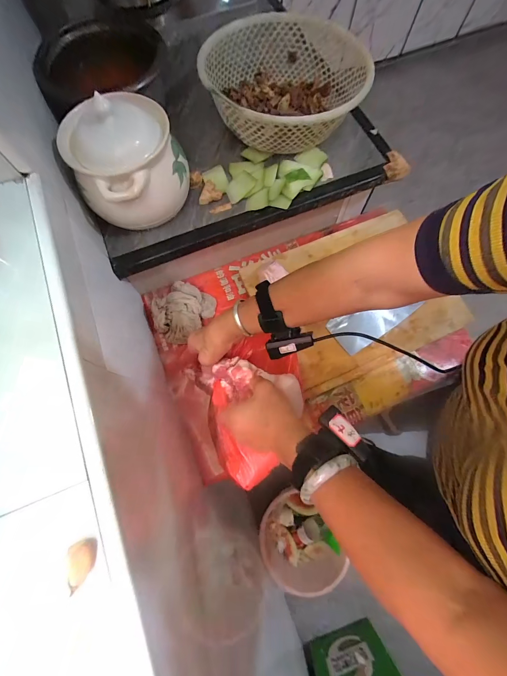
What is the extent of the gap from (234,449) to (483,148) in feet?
7.535

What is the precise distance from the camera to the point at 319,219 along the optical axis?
25.90 inches

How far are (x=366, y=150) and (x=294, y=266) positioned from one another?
0.255m

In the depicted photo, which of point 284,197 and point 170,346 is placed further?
point 170,346

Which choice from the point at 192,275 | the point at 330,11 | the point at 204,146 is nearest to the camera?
the point at 204,146

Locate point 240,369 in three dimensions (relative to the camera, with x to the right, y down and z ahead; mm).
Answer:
(-20, 47, 422)

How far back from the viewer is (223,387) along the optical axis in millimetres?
477

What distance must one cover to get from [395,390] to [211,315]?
1.280 ft

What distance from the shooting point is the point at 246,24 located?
52.6cm

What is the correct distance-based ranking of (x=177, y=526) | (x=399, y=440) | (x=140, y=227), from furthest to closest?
(x=399, y=440)
(x=140, y=227)
(x=177, y=526)

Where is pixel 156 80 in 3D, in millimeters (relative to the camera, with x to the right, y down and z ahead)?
(-164, -434, 475)

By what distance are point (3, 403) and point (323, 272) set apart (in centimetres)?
34.0

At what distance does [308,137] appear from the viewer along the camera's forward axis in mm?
484

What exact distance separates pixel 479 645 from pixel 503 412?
15.4 centimetres

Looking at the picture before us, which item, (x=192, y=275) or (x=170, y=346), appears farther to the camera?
(x=192, y=275)

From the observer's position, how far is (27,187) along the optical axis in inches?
12.26

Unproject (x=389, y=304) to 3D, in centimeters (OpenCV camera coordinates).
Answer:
(15.1, -3.7, 31.3)

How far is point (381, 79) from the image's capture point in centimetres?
177.8

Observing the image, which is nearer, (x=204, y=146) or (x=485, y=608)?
(x=485, y=608)

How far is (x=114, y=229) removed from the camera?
490 mm

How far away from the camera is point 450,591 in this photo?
0.668ft

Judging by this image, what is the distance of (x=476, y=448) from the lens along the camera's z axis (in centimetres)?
25.3

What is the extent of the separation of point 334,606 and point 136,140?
4.668 feet
